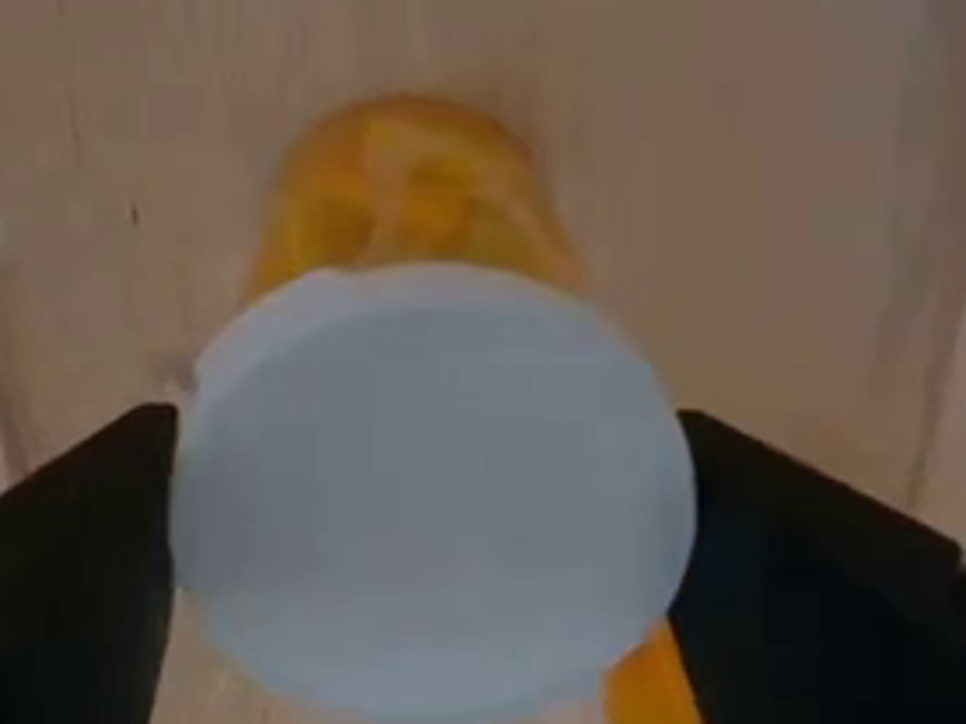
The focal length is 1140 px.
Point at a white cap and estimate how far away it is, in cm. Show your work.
Location: (435, 487)
Opposite edges: (173, 494), (691, 494)
Size in the image = 691 - 173 = 518 px
Actual size ≈ 4.2 cm
Depth = focal length × actual size / size in the image = 1140 × 4.2 / 518 = 9.2 cm
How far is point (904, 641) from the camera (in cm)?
6.6
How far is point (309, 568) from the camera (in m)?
0.10
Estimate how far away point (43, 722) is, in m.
0.07
